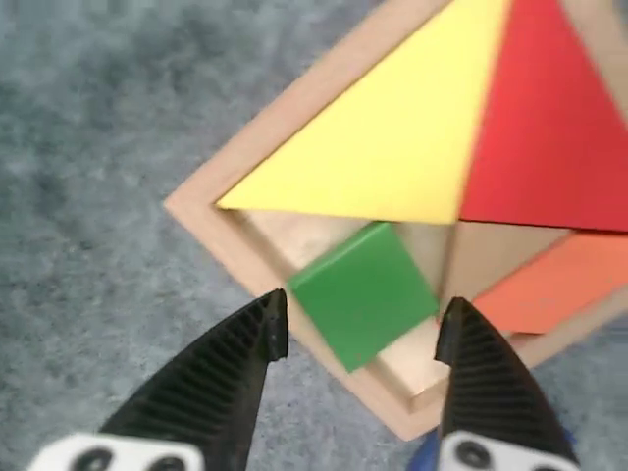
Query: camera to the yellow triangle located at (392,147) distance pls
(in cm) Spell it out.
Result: Twelve centimetres
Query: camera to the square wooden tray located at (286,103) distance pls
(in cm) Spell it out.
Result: Twelve centimetres
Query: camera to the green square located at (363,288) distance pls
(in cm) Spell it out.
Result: Fourteen centimetres
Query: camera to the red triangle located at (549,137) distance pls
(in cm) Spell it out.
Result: Twelve centimetres
